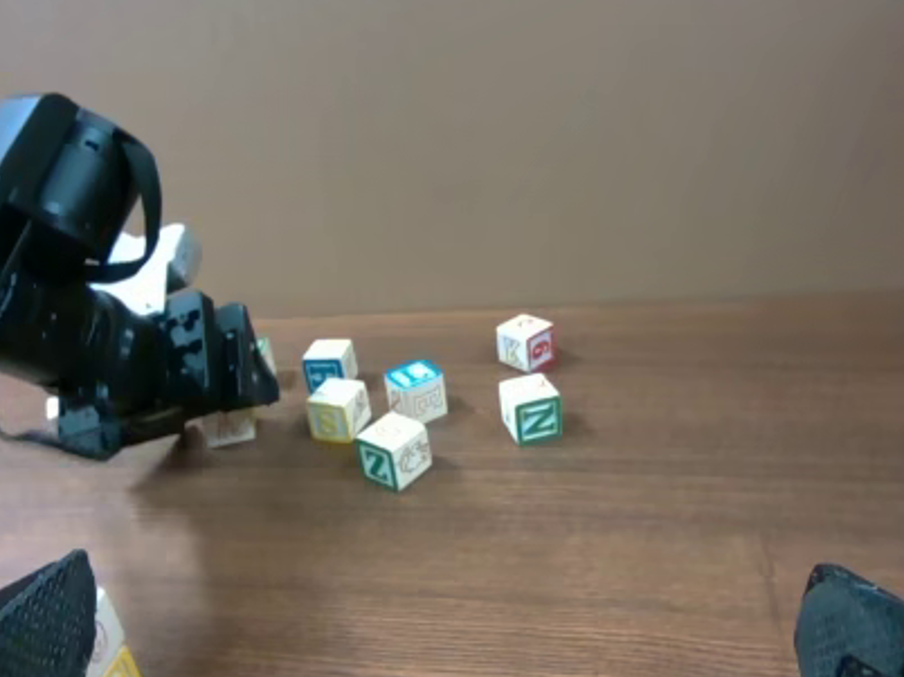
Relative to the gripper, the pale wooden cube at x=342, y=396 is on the left.
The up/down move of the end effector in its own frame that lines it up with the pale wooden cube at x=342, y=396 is 16 centimetres down.
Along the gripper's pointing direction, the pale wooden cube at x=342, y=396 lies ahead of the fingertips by 33 centimetres.
